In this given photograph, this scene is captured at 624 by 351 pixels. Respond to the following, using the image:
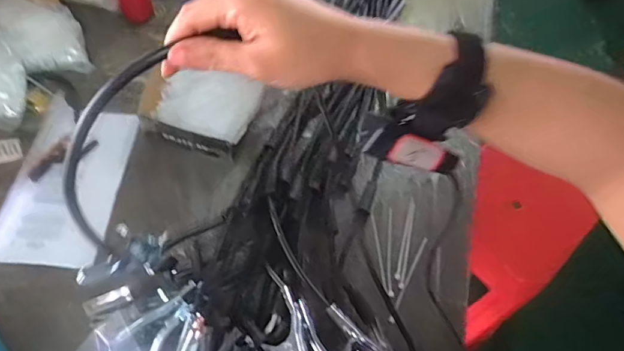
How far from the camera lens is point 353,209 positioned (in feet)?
2.407

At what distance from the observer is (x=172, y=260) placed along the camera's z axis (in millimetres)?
674

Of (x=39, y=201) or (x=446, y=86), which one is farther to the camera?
(x=39, y=201)

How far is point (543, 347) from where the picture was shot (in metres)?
1.268

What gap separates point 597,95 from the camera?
0.964ft

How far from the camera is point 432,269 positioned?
0.750 metres

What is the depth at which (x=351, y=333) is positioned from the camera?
0.601 m

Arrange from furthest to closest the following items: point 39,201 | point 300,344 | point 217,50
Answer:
point 39,201 → point 300,344 → point 217,50

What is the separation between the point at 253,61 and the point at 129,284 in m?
0.479

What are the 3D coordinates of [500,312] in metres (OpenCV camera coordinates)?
(0.428, 0.314, 1.073)

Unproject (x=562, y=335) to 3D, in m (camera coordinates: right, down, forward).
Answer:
(0.630, 0.406, 1.194)

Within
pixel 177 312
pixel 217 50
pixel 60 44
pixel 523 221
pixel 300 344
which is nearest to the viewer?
pixel 217 50

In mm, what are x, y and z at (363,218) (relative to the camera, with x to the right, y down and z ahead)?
(81, 69, 735)

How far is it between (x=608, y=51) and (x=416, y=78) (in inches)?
106.43

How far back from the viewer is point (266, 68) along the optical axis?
10.89 inches

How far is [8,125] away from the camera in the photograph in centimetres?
75.5

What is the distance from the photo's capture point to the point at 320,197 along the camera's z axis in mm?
730

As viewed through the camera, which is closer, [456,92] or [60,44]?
[456,92]

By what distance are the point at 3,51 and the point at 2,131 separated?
0.153 m

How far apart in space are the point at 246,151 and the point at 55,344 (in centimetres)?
42.2

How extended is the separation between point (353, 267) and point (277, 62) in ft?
1.541

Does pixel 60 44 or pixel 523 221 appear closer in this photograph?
pixel 60 44

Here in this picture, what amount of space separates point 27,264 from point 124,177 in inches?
7.59
